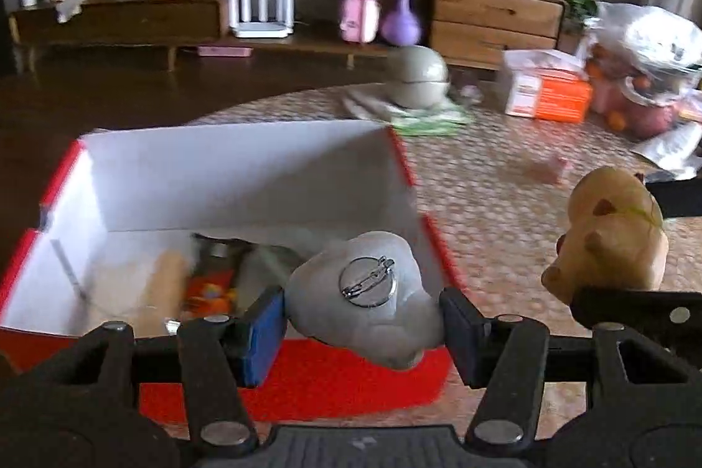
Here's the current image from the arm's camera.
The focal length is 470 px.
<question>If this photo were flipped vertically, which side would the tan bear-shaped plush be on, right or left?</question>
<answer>right</answer>
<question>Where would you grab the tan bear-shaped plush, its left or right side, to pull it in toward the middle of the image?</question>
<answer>left</answer>
